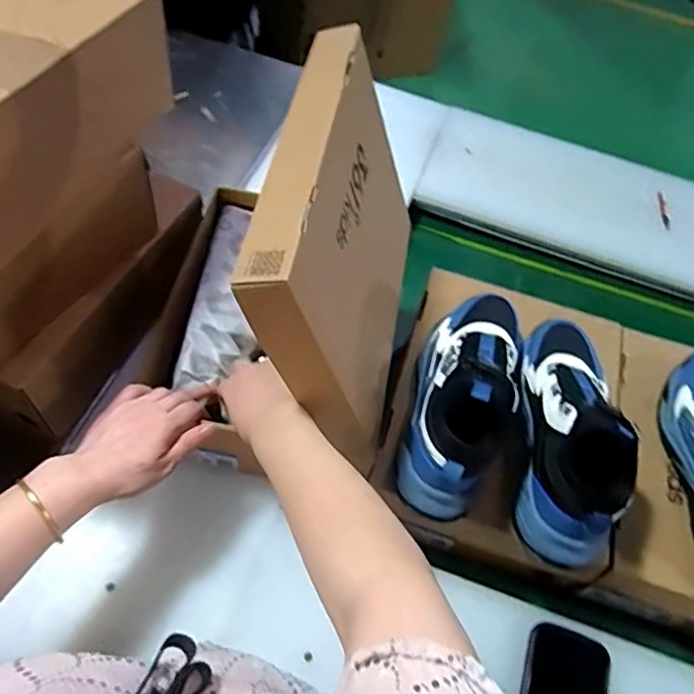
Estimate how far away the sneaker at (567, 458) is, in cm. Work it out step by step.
Opposite edges: (578, 326), (564, 568)
Actual size across the view ~ 23.9 cm
Apparent size = sqrt((578 - 564)**2 + (568 - 326)**2) = 242 px
Focal length ~ 600 px
Depth = focal length * actual size / apparent size = 600 * 23.9 / 242 = 59.3 cm
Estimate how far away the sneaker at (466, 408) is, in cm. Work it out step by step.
Opposite edges: (491, 293), (438, 521)
Actual size across the view ~ 23.1 cm
Apparent size = sqrt((491 - 438)**2 + (521 - 293)**2) = 234 px
Depth = focal length * actual size / apparent size = 600 * 23.1 / 234 = 59.2 cm
